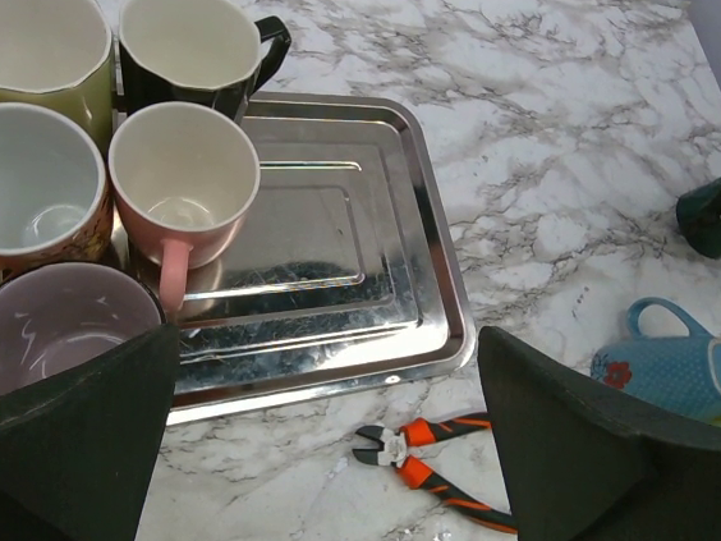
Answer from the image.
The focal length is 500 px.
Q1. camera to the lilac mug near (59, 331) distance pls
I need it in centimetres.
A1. Approximately 30.0 centimetres.

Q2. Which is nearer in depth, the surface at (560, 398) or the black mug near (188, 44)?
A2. The surface at (560, 398).

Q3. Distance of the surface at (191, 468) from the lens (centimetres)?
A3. Approximately 32.4 centimetres.

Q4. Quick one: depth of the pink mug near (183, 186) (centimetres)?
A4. Approximately 35.8 centimetres.

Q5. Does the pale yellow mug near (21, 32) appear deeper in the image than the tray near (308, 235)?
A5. Nope.

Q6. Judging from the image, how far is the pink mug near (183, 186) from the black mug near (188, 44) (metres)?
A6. Approximately 0.098 metres.

